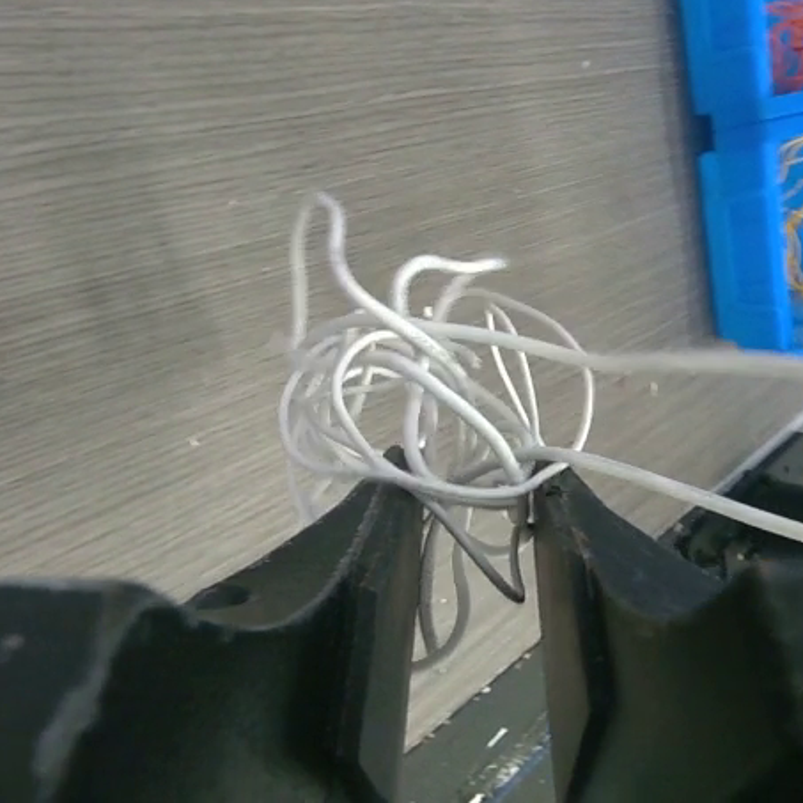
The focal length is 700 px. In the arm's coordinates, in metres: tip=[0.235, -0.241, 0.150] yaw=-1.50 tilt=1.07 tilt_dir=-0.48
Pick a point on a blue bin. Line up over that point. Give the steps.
Blue bin: at (759, 314)
Where the gripper would land: (217, 424)
Offset right in the image ≈ 0.330 m
Offset up in the image ≈ 0.051 m
Image right, in the arm's axes = (cos(yaw), sin(yaw)) = (cos(-1.50), sin(-1.50)) = (0.071, -0.997)
Image up, in the arm's axes = (-sin(yaw), cos(yaw)) = (0.997, 0.071)
Move = offset right * image right + offset up * image up = 0.330 * (0.071, -0.997) + 0.051 * (0.997, 0.071) = (0.074, -0.325) m
New position = tip + move = (0.235, -0.241) + (0.074, -0.325) = (0.309, -0.566) m
Distance to move = sqrt(0.074^2 + (-0.325)^2) = 0.333 m
Lined up before the move (within 0.02 m)? 0.333 >= 0.02, so no
